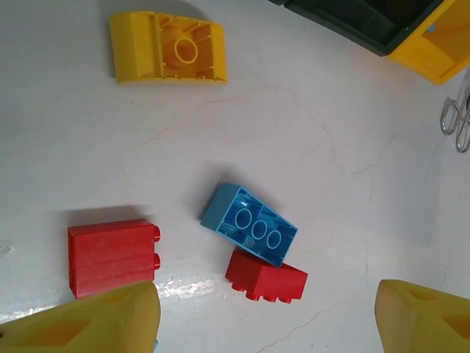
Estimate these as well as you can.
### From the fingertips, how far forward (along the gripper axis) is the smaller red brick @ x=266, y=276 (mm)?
about 89 mm

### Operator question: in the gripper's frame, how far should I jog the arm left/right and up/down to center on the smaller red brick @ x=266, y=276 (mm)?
right 1 mm; down 74 mm

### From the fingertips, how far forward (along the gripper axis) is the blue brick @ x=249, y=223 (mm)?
about 101 mm

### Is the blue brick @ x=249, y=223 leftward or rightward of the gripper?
left

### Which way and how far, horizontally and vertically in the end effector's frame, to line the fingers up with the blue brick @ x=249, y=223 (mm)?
left 10 mm; down 42 mm

